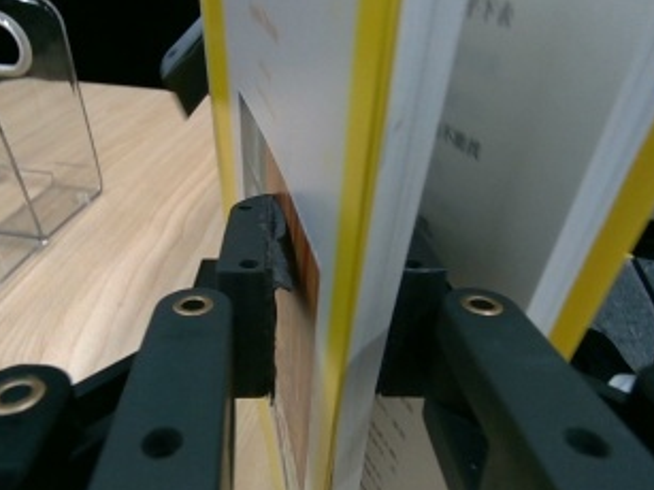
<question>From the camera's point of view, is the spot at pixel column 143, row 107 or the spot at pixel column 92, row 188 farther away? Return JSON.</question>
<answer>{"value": "spot at pixel column 143, row 107"}</answer>
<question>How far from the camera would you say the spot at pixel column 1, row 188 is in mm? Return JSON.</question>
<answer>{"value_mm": 307}</answer>
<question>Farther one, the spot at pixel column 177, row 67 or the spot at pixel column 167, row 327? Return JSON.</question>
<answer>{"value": "spot at pixel column 177, row 67"}</answer>
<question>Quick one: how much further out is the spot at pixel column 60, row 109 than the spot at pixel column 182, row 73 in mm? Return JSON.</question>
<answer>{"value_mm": 154}</answer>
